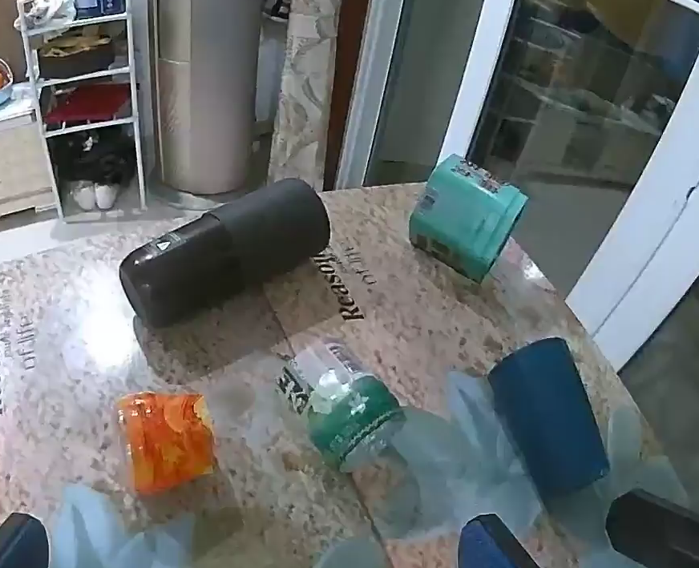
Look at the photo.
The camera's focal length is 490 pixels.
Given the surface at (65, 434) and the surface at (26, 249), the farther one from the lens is the surface at (26, 249).
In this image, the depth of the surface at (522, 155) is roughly 2.3 m.
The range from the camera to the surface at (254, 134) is 1.8 m.
